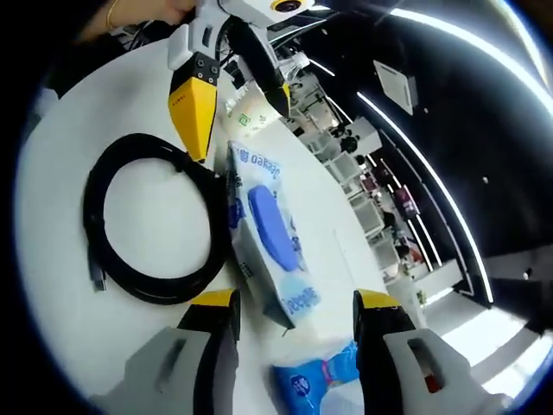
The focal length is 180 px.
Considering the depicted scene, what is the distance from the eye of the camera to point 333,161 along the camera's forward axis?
10.754 ft

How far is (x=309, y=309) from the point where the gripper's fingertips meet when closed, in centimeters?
5.1

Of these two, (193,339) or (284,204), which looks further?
(284,204)

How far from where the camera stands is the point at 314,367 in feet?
0.348

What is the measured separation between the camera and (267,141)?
0.416 m

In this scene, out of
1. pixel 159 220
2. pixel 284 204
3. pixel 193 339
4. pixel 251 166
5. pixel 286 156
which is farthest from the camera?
pixel 286 156

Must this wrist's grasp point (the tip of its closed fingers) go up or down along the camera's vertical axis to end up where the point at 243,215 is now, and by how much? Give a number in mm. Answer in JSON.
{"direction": "up", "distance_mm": 52}

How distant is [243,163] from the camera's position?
8.87 inches

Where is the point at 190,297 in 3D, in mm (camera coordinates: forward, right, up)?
(98, -66, -57)

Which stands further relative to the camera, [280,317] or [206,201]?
[206,201]

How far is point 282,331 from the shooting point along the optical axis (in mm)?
152

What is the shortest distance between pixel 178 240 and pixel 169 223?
15mm

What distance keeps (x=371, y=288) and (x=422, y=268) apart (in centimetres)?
509.4

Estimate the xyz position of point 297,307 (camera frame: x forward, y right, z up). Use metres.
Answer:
(0.150, 0.006, -0.087)

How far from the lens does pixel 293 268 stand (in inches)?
7.77

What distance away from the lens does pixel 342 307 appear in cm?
28.6

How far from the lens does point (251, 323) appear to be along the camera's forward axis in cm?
13.1

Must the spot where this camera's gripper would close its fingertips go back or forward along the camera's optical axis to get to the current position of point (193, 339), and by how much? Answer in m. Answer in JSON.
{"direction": "back", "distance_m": 0.074}

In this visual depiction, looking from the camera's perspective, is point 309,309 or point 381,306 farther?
point 309,309

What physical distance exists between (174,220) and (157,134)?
0.100 m

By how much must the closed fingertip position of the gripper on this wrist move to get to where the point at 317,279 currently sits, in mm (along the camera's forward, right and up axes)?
(140, 30, -51)

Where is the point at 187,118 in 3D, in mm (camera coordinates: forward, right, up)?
(80, -57, 51)

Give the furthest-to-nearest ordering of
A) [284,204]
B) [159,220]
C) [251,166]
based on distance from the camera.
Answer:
[284,204]
[251,166]
[159,220]

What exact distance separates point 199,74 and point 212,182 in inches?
4.30

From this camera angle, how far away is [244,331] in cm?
12.1

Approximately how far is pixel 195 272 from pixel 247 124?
22.3cm

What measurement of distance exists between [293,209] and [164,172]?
9.12 inches
